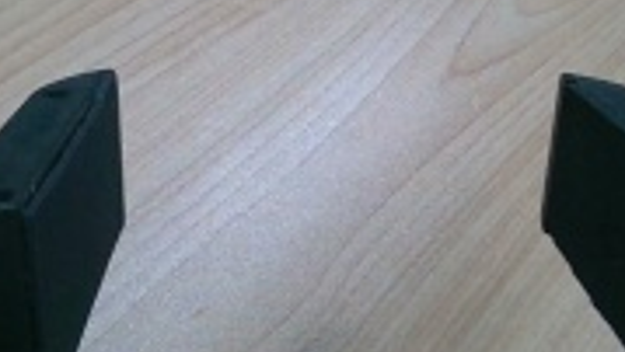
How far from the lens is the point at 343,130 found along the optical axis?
171mm

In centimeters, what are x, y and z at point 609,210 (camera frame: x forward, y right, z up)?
(9.1, 3.4, -0.4)

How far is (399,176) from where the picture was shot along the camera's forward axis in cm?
16.5

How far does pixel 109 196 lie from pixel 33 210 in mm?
27

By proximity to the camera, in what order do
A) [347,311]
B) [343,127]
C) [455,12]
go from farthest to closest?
[455,12] > [343,127] > [347,311]

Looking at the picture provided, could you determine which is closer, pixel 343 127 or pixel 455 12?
pixel 343 127

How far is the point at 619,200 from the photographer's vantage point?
8.8 cm

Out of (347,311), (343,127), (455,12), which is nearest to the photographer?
(347,311)

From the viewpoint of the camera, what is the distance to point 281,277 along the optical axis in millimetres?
149

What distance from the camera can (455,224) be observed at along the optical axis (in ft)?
0.52

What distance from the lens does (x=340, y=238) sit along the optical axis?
0.15 metres

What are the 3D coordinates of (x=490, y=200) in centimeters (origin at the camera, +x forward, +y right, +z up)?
(16.4, 3.7, -0.5)

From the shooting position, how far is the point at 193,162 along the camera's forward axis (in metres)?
0.16

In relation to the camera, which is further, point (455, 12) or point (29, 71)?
point (455, 12)

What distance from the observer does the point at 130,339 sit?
13.9 cm

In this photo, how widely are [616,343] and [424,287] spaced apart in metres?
0.04

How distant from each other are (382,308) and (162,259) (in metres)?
0.04

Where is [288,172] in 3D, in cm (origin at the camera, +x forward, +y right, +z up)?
(16.3, -0.5, 0.1)

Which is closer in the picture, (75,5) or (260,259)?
(260,259)

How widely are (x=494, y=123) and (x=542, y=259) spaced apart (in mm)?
35

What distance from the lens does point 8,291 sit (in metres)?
0.07

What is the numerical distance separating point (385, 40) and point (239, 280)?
0.245ft

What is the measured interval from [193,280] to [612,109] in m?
0.09
